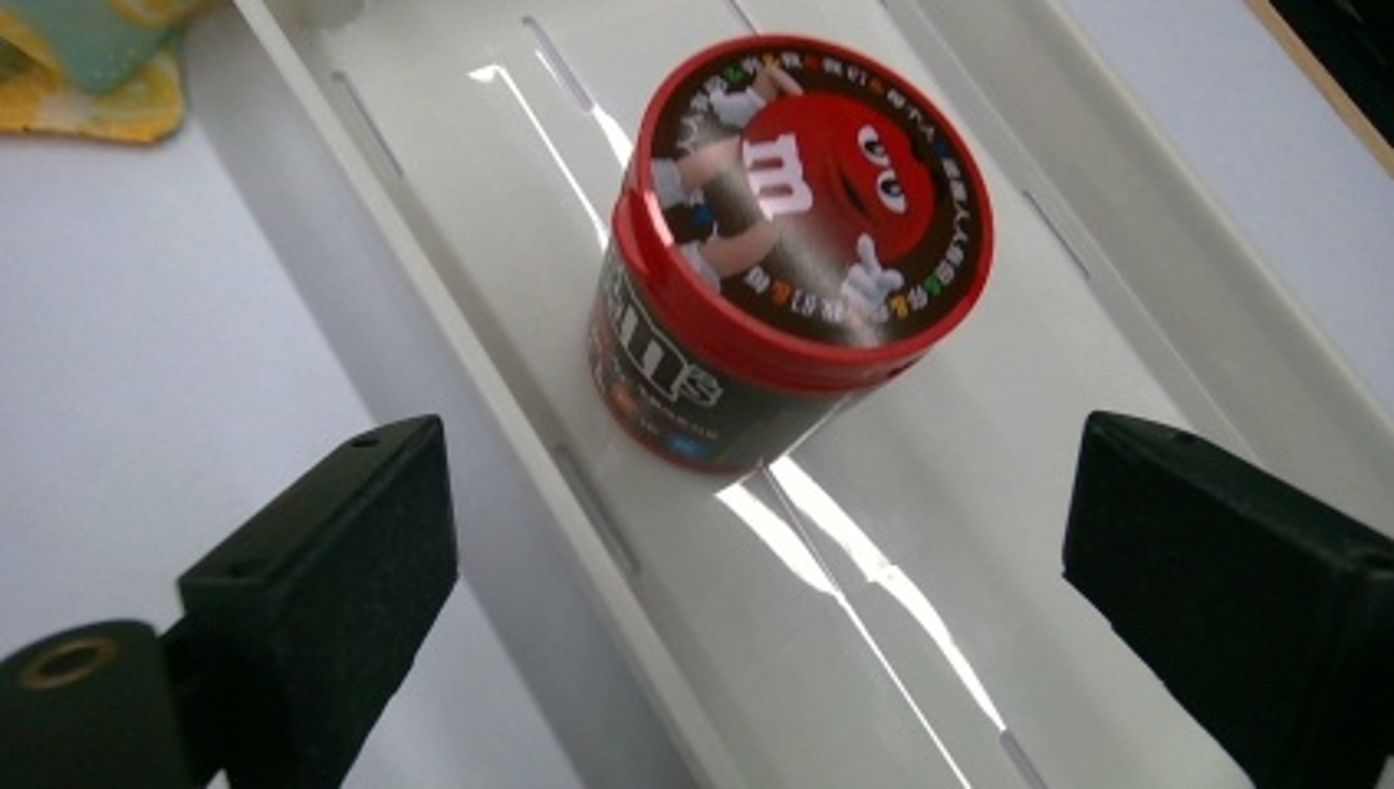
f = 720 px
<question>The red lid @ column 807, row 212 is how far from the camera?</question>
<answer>11.3 cm</answer>
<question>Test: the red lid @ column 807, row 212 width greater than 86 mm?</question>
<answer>no</answer>
